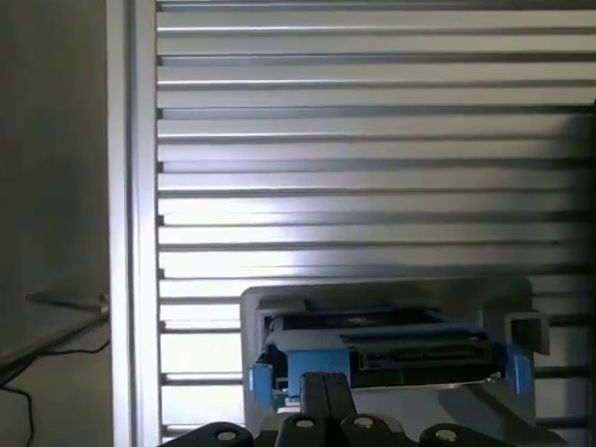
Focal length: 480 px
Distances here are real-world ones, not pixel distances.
Measure point (x=296, y=373) to point (x=401, y=67), straight line. Answer in a sentence.
Answer:
The segment joining point (x=296, y=373) and point (x=401, y=67) has a length of 25.5 centimeters.
Range to point (x=296, y=373)? Answer in a sentence.
Answer:
The depth of point (x=296, y=373) is 19.6 centimeters.
Measure the straight-line distance from point (x=270, y=94) to point (x=256, y=219). Answer in a sentence.
Answer:
A straight line from point (x=270, y=94) to point (x=256, y=219) would be 9.4 centimeters long.
Does point (x=401, y=67) or point (x=376, y=334) sit farther from the camera? Answer in a sentence.
Answer:
Between point (x=401, y=67) and point (x=376, y=334), the more distant from the lens is point (x=401, y=67).
Depth reading at point (x=256, y=219)? Answer in a sentence.
Answer:
Along the camera's viewing axis, point (x=256, y=219) is 35.8 centimeters out.
Need depth of point (x=495, y=63) from the camera. Answer in a sentence.
Answer:
The distance between the lens and point (x=495, y=63) is 36.2 centimeters.
Give the depth of point (x=209, y=156) relative to the camera. Answer in a sentence.
Answer:
The picture puts point (x=209, y=156) at a depth of 35.9 centimeters.
How far does the camera sit from point (x=270, y=94)? Answer in a sentence.
Answer:
Point (x=270, y=94) lies at roughly 36.0 centimeters from the camera.
